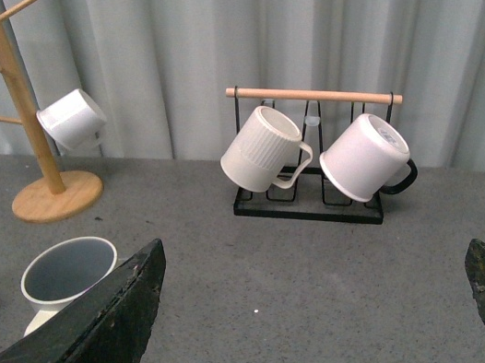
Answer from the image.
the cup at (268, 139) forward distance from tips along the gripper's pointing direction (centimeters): 35.0
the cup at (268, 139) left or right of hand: left
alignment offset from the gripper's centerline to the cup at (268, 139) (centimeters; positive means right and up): -2.1, -13.6
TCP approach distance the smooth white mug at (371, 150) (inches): 12.9
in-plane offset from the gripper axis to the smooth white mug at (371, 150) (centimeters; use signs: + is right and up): +10.6, -14.1
